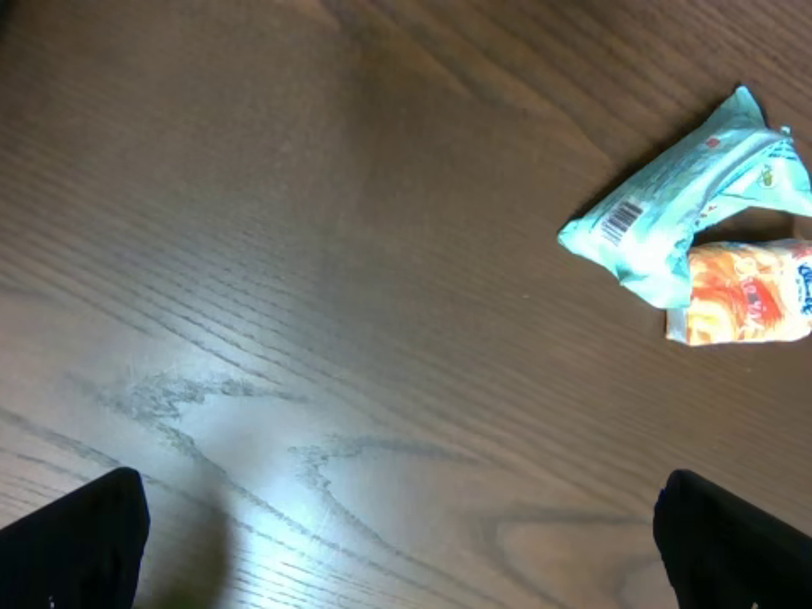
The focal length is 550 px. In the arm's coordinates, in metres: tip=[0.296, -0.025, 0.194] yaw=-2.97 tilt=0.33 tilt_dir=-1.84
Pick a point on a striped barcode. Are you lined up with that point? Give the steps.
Striped barcode: at (619, 220)
Spot straight below the gripper: (342, 310)
Error right in the image ≈ 0.138 m
Error up in the image ≈ 0.048 m
Image right, in the arm's axes = (cos(yaw), sin(yaw)) = (cos(-2.97), sin(-2.97)) = (-0.985, -0.171)
Image up, in the arm's axes = (-sin(yaw), cos(yaw)) = (0.171, -0.985)
Move = error right × image right + error up × image up = 0.138 × (-0.985, -0.171) + 0.048 × (0.171, -0.985) = (-0.128, -0.071) m
New position = tip + move = (0.296, -0.025) + (-0.128, -0.071) = (0.168, -0.096) m
Distance to move = √((-0.128)² + (-0.071)²) = 0.146 m
Lined up (within 0.02 m)? 0.146 ≥ 0.02, so no
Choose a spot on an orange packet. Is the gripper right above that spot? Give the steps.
Orange packet: at (755, 288)
Spot straight below the gripper: (342, 310)
Error right in the image ≈ 0.216 m
Error up in the image ≈ 0.013 m
Image right, in the arm's axes = (cos(yaw), sin(yaw)) = (cos(-2.97), sin(-2.97)) = (-0.985, -0.171)
Image up, in the arm's axes = (-sin(yaw), cos(yaw)) = (0.171, -0.985)
Move = error right × image right + error up × image up = 0.216 × (-0.985, -0.171) + 0.013 × (0.171, -0.985) = (-0.211, -0.050) m
New position = tip + move = (0.296, -0.025) + (-0.211, -0.050) = (0.085, -0.075) m
Distance to move = √((-0.211)² + (-0.050)²) = 0.217 m
Lined up (within 0.02 m)? 0.217 ≥ 0.02, so no
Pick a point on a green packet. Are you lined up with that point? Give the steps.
Green packet: at (731, 170)
Spot straight below the gripper: (342, 310)
Error right in the image ≈ 0.183 m
Error up in the image ≈ 0.073 m
Image right, in the arm's axes = (cos(yaw), sin(yaw)) = (cos(-2.97), sin(-2.97)) = (-0.985, -0.171)
Image up, in the arm's axes = (-sin(yaw), cos(yaw)) = (0.171, -0.985)
Move = error right × image right + error up × image up = 0.183 × (-0.985, -0.171) + 0.073 × (0.171, -0.985) = (-0.168, -0.103) m
New position = tip + move = (0.296, -0.025) + (-0.168, -0.103) = (0.128, -0.128) m
Distance to move = √((-0.168)² + (-0.103)²) = 0.197 m
Lined up (within 0.02 m)? 0.197 ≥ 0.02, so no
